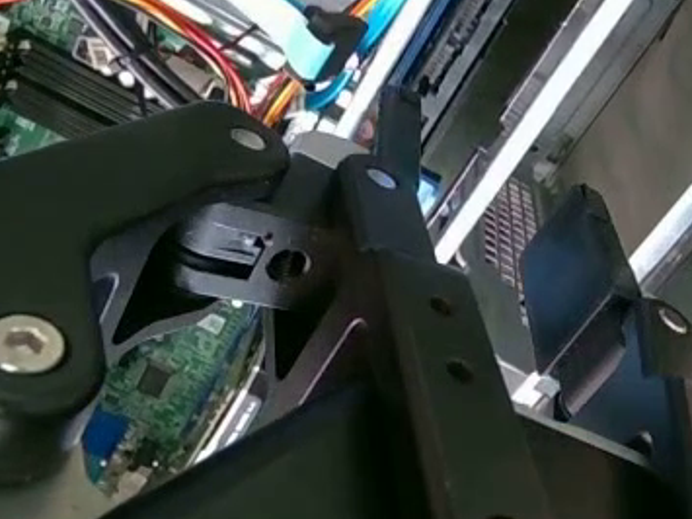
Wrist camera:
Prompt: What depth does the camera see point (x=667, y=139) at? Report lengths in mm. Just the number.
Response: 250

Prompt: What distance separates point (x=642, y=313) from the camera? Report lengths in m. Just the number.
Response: 0.117

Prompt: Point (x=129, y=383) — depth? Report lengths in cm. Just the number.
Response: 43.7

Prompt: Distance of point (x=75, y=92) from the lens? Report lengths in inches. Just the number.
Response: 13.6

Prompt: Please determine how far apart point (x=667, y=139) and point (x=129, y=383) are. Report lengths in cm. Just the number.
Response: 31.2

